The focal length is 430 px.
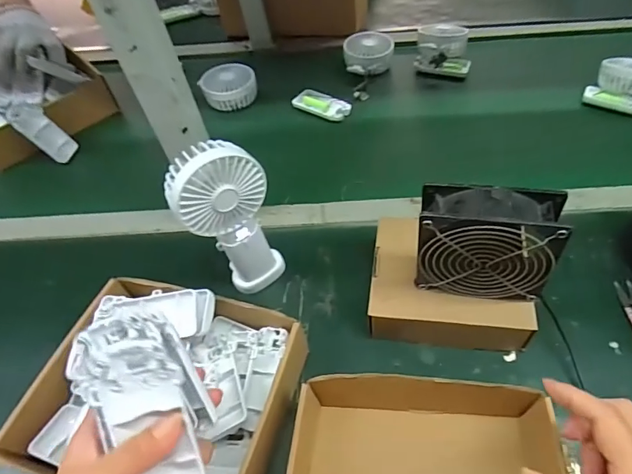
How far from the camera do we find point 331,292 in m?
0.505

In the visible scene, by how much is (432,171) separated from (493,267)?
0.471 meters

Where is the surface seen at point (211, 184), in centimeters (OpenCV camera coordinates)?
(-9.2, -4.6, 39.3)

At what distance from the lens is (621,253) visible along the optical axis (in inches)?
18.70

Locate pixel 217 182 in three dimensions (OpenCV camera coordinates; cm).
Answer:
(-8.7, -4.9, 39.5)

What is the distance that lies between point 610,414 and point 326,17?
2.577ft

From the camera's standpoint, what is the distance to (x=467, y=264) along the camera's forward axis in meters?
0.381

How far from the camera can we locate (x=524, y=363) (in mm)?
422

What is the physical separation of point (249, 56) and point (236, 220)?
1.718 ft

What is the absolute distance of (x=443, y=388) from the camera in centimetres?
36.5

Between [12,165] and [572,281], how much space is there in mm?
804

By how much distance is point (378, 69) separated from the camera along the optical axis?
2.452 ft

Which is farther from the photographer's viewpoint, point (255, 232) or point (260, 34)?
point (260, 34)

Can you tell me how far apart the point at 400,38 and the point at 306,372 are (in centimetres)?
61.1

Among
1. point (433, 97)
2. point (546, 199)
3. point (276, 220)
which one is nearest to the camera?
point (546, 199)

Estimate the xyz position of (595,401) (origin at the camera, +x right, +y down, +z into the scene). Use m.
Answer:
(0.182, 0.107, 0.264)

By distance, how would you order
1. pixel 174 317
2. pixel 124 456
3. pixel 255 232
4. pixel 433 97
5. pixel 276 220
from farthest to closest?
pixel 433 97
pixel 276 220
pixel 255 232
pixel 174 317
pixel 124 456

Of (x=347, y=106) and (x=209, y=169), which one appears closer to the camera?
(x=209, y=169)

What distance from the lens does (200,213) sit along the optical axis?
0.401 meters

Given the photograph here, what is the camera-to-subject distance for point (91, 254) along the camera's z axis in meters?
0.659

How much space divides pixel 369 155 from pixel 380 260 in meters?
0.428

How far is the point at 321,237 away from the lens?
1.811ft

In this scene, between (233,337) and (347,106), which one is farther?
(347,106)
